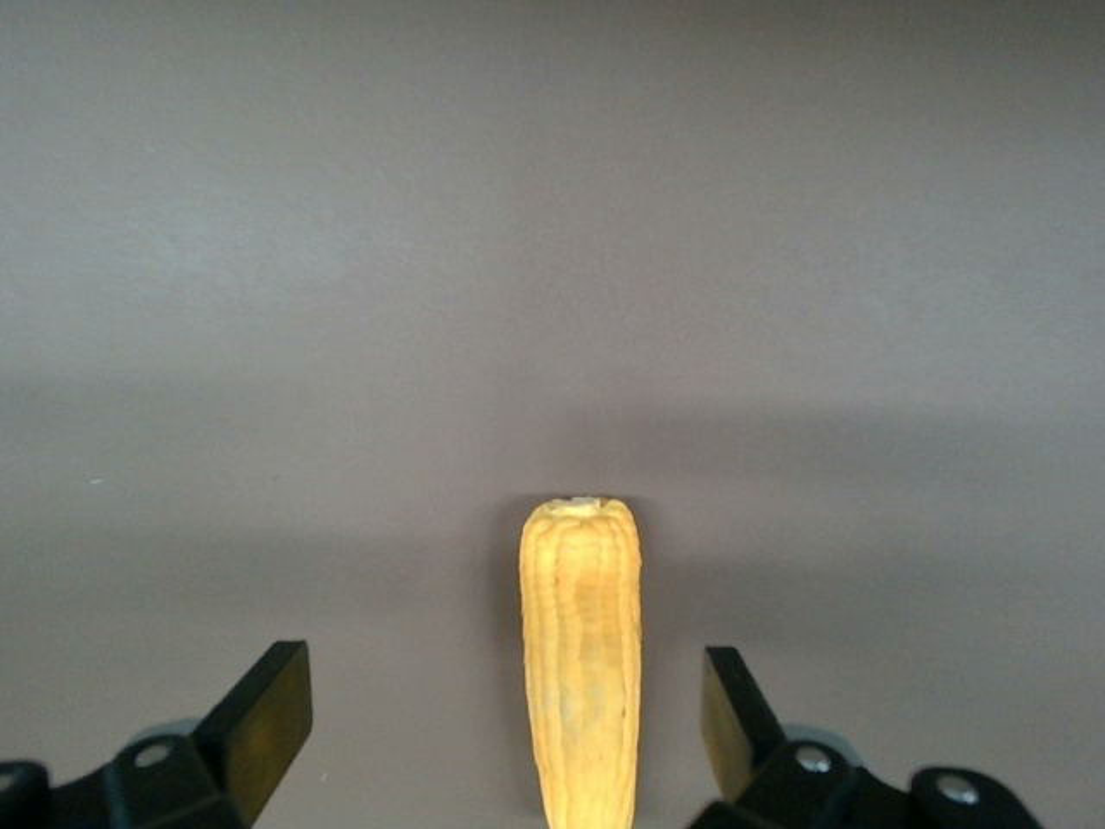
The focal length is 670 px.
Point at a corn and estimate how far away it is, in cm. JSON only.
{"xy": [580, 548], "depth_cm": 25.4}
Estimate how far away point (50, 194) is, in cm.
28.1
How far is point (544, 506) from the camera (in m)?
0.28
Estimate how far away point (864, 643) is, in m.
0.30
